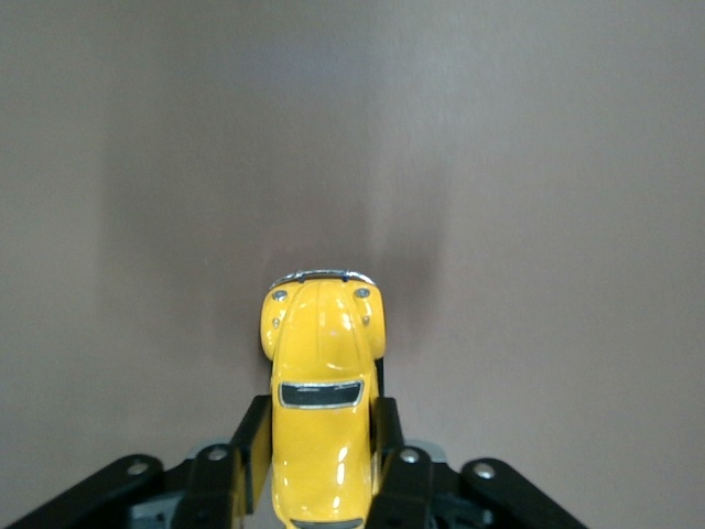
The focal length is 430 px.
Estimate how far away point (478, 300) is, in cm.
17.5
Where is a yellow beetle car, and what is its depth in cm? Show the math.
Location: (322, 327)
Endpoints: (272, 399), (375, 399)
Size in the image = 375 − 272 = 103 px
True size ≈ 3.6 cm
Depth = focal length × true size ÷ size in the image = 430 × 3.6 ÷ 103 = 15.0 cm
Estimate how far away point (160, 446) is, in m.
0.175
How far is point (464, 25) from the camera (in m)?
0.167
